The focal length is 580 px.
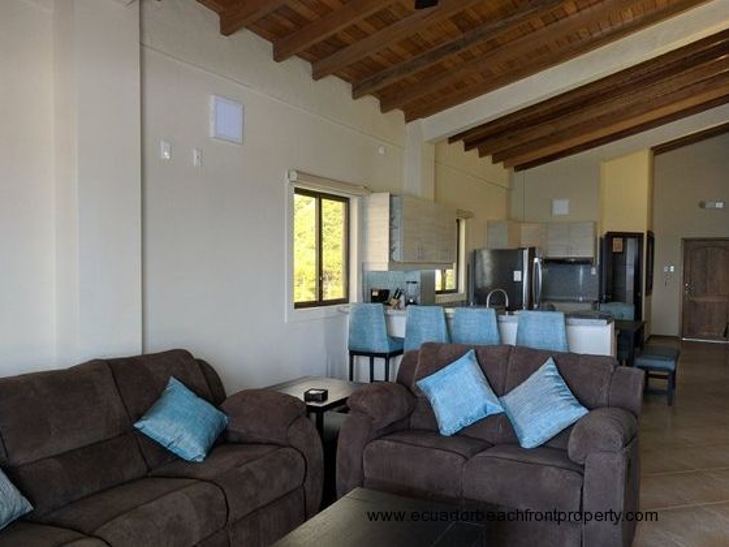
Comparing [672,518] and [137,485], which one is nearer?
[137,485]

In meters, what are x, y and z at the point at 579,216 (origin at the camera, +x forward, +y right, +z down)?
(9.24, 3.44, -0.90)

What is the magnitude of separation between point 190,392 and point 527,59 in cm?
455

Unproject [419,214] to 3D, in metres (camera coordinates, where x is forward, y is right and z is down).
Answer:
(6.13, 0.59, -0.63)

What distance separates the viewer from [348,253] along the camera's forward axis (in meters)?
5.81

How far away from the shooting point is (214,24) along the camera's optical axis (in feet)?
13.1

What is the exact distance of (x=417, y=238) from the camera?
6099 mm

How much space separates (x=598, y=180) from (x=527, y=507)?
754 centimetres

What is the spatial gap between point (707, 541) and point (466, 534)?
168 centimetres

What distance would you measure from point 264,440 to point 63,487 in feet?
3.22

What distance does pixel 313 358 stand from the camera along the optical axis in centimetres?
509

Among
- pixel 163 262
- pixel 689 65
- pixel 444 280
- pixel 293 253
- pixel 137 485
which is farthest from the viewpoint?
pixel 444 280

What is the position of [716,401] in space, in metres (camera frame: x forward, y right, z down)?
(6.07, 3.69, 1.34)

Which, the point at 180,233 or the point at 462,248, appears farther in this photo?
the point at 462,248

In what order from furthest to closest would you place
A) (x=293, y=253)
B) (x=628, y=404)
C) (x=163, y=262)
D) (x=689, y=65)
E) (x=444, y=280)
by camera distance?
1. (x=444, y=280)
2. (x=689, y=65)
3. (x=293, y=253)
4. (x=163, y=262)
5. (x=628, y=404)

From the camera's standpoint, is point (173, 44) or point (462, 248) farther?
point (462, 248)

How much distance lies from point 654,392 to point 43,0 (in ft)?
21.2

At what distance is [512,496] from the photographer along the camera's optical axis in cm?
271

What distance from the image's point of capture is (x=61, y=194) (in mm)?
3084

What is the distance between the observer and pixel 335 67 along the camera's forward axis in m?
4.85

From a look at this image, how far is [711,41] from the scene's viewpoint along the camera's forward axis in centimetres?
589

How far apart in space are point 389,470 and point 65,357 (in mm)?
1824

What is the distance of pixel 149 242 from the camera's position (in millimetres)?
3539
